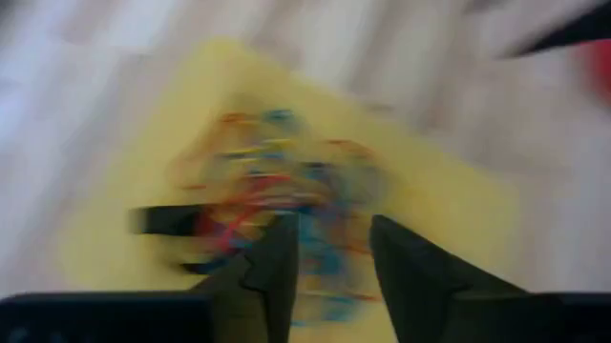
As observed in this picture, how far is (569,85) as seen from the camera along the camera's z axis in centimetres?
29.7

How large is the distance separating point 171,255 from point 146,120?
12.1 cm

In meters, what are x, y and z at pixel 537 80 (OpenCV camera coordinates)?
(0.223, -0.091, 0.297)

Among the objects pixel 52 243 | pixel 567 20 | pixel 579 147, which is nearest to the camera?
pixel 567 20

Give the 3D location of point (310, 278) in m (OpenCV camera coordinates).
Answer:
(0.002, 0.084, 0.248)

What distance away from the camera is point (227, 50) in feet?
0.953

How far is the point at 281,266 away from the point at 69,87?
0.311m

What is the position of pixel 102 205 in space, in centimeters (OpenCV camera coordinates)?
(-17.2, 2.6, 25.7)

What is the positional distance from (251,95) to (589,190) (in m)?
0.317

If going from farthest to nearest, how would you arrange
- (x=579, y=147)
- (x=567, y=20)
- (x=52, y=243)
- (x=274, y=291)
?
(x=579, y=147)
(x=52, y=243)
(x=567, y=20)
(x=274, y=291)

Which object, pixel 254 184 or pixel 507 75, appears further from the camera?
pixel 507 75

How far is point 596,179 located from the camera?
0.278 m

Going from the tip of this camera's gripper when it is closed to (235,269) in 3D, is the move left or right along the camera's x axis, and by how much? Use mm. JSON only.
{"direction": "left", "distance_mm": 26}

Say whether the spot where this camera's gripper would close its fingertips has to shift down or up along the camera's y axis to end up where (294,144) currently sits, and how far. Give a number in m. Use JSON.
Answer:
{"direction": "up", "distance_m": 0.046}

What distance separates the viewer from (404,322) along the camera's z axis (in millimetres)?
79

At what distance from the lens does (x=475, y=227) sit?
26.5 cm

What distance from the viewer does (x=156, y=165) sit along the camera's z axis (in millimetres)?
265

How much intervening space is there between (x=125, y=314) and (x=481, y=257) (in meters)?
0.286

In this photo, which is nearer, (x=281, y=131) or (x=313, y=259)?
(x=313, y=259)

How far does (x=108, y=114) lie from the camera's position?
273 mm

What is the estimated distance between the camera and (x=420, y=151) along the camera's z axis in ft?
0.911

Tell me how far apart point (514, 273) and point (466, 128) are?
5.22 inches

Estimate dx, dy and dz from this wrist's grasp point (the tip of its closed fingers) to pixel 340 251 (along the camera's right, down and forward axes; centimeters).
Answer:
(1.6, 4.4, 14.3)

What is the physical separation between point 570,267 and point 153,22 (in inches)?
17.19

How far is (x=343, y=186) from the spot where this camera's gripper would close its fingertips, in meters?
0.157

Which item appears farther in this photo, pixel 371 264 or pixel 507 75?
pixel 507 75

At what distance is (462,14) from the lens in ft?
1.013
